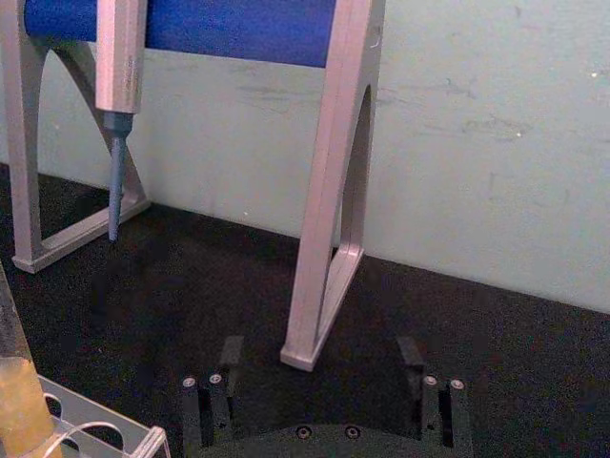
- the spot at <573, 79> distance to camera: 29.2 cm
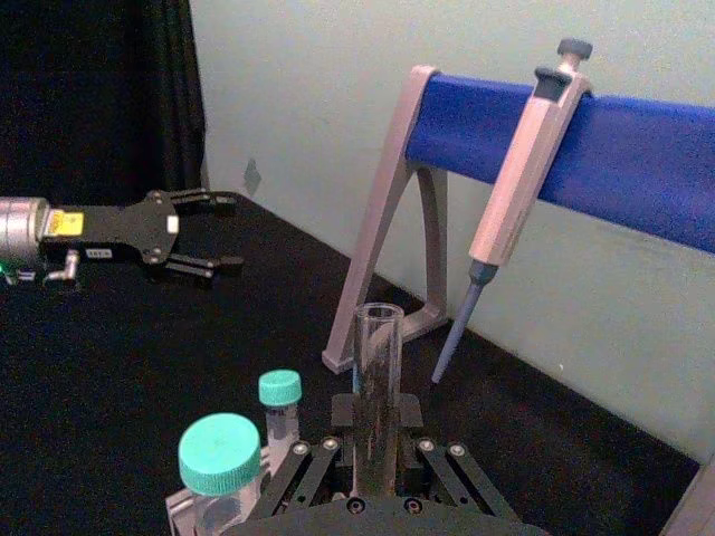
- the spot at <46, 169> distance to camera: 83.1 cm
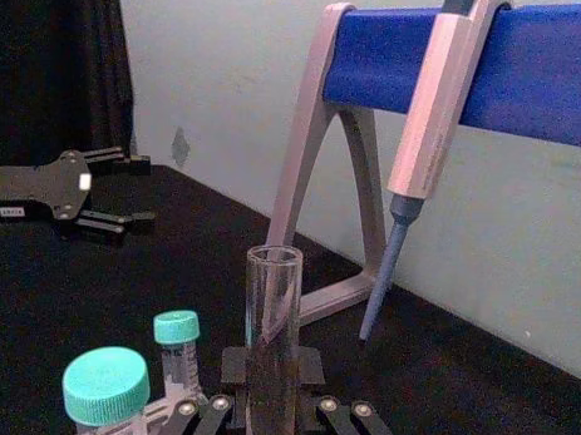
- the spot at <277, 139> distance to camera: 64.1 cm
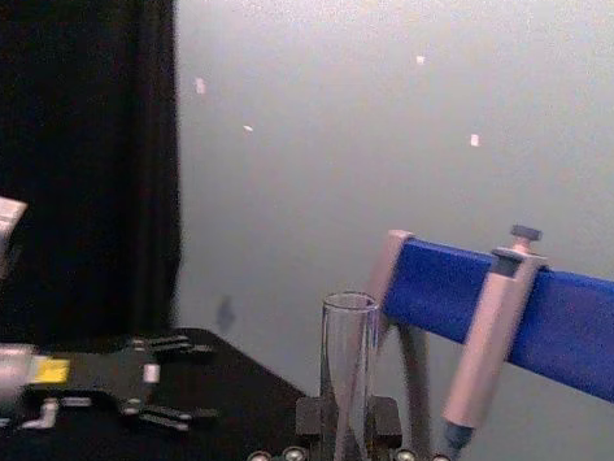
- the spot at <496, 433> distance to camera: 47.7 cm
